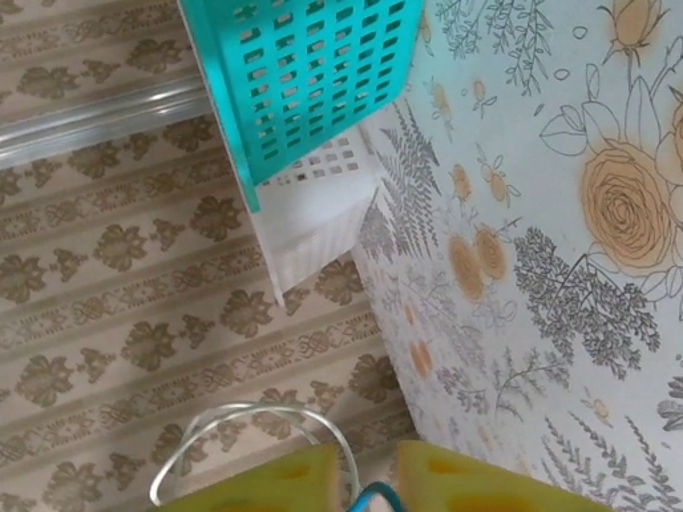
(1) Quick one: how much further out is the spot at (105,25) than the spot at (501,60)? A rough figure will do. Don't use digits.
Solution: forty-one centimetres
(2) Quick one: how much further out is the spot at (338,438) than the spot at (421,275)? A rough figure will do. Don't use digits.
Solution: twenty-eight centimetres
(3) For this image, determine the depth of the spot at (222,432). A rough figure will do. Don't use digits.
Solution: sixty-eight centimetres
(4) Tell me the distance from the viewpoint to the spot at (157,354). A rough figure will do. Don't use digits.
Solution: sixty-nine centimetres
